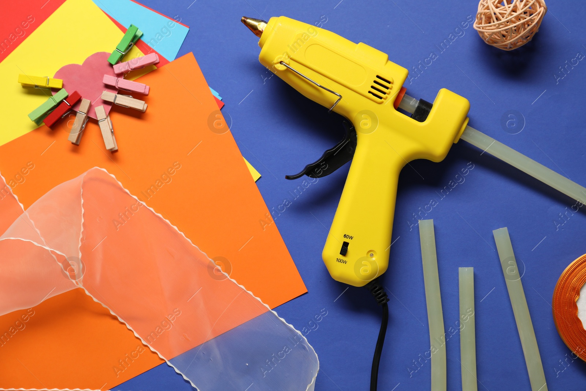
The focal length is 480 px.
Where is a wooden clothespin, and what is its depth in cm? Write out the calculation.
Location: (126, 84)
Edge pixels: (104, 78), (148, 91)
Apparent size = √((148 − 104)² + (91 − 78)²) = 46 px
Physical size ≈ 3.5 cm
Distance = focal length × physical size ÷ apparent size = 480 × 3.5 ÷ 46 = 36.5 cm
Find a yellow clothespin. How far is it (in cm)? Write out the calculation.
Location: (40, 81)
Edge pixels: (18, 79), (63, 84)
Apparent size = √((63 − 18)² + (84 − 79)²) = 45 px
Physical size ≈ 3.4 cm
Distance = focal length × physical size ÷ apparent size = 480 × 3.4 ÷ 45 = 36.3 cm
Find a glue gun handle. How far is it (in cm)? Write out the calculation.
Location: (364, 213)
Edge pixels: (350, 284), (383, 129)
Apparent size = √((383 − 350)² + (284 − 129)²) = 158 px
Physical size ≈ 11.2 cm
Distance = focal length × physical size ÷ apparent size = 480 × 11.2 ÷ 158 = 34.0 cm
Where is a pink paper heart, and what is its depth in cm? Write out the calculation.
Location: (88, 81)
Edge pixels: (83, 61), (96, 118)
Apparent size = √((96 − 83)² + (118 − 61)²) = 58 px
Physical size ≈ 4.5 cm
Distance = focal length × physical size ÷ apparent size = 480 × 4.5 ÷ 58 = 37.2 cm
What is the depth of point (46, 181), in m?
0.372
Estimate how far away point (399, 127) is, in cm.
33.4
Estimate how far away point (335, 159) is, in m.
0.356
